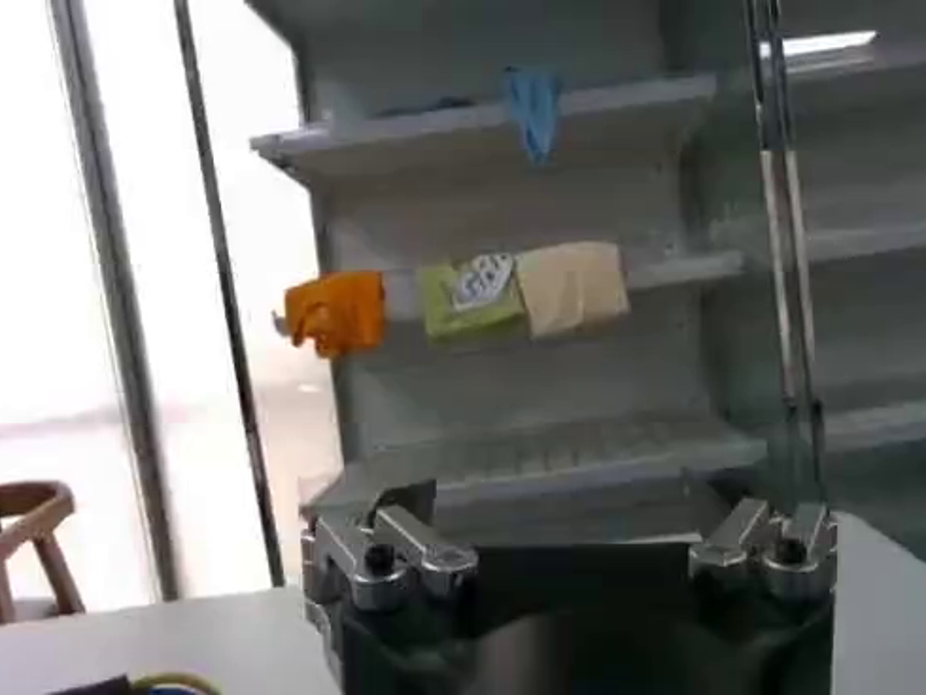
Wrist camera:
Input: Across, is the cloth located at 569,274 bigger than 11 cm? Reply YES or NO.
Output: YES
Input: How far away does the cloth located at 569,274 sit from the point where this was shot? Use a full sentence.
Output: The z-distance from the camera to the cloth located at 569,274 is 117.0 cm.
